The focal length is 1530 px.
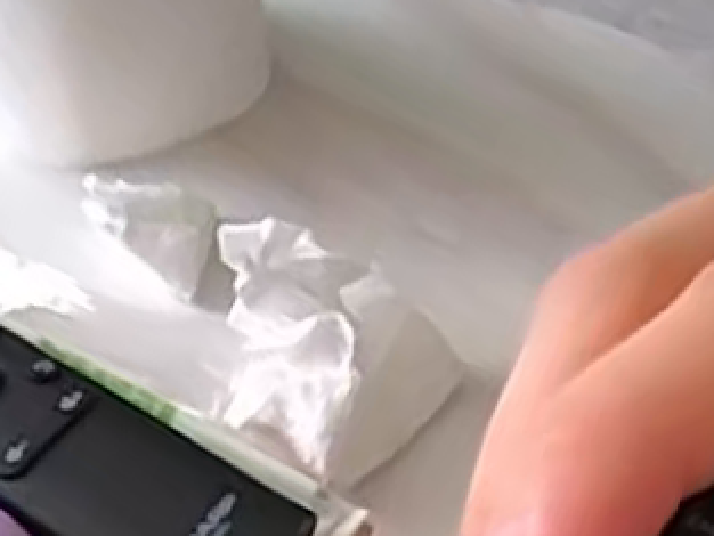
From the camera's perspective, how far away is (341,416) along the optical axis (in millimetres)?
377

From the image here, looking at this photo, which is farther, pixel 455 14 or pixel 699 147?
pixel 455 14

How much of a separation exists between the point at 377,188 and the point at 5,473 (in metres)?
0.161

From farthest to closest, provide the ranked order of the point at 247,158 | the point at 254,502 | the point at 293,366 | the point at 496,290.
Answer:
the point at 247,158 → the point at 496,290 → the point at 293,366 → the point at 254,502

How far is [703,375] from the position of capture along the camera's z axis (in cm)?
12.4

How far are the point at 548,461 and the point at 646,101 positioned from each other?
1.245 feet

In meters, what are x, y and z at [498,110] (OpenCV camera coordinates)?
(0.047, -0.052, 0.501)

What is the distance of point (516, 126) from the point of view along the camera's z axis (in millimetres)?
493

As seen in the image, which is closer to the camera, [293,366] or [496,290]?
[293,366]

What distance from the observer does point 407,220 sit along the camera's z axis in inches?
18.17

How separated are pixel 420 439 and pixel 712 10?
86.4 centimetres

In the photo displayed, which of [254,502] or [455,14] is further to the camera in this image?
[455,14]

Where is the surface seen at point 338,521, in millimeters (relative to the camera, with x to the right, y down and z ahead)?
(-4, 60, 363)

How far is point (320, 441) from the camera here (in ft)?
1.240

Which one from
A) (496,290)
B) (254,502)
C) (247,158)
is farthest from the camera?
(247,158)

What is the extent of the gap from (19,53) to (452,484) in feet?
0.598

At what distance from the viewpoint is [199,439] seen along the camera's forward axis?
37.0 cm

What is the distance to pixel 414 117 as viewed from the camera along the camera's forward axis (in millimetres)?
503

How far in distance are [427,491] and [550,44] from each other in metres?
0.184

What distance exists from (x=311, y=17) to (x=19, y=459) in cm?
22.5

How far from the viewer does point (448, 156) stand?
487 mm

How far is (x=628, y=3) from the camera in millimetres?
1269

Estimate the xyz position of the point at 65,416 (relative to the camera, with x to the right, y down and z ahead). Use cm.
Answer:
(-6.9, 3.5, 37.0)
